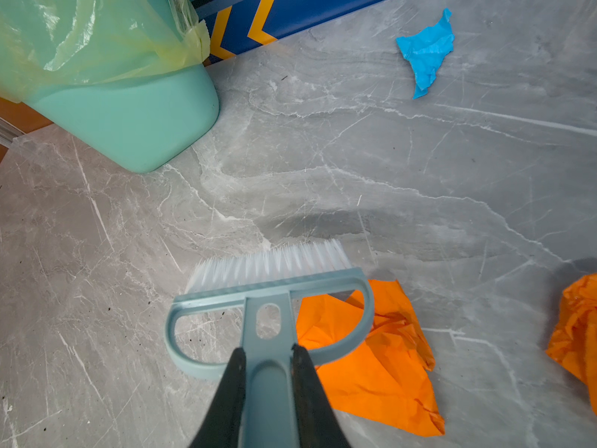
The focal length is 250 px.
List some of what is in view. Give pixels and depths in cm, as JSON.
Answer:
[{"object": "brush", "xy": [269, 283], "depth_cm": 11.9}, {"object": "blue scrap", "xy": [425, 50], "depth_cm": 30.7}]

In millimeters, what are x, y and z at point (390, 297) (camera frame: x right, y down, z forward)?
(70, 53, 209)

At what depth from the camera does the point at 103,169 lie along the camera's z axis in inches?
15.97

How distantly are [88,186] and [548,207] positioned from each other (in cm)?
58.7

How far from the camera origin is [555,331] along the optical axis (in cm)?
18.8

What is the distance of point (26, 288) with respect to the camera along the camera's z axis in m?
0.345

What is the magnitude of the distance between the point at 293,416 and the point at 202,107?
14.21 inches

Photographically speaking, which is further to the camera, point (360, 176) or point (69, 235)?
point (69, 235)

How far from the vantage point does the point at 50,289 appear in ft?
1.079

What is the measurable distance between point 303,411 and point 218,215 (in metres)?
0.265

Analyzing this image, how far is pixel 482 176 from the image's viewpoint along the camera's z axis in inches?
9.57

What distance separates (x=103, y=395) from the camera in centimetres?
25.1

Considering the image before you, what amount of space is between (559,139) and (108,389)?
482mm

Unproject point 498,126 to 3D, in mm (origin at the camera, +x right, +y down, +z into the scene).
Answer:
(184, -86, 257)

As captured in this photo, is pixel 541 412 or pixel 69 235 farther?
pixel 69 235

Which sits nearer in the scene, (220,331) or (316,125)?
(220,331)

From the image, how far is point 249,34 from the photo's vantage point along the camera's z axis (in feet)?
1.411

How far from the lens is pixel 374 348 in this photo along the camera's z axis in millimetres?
183
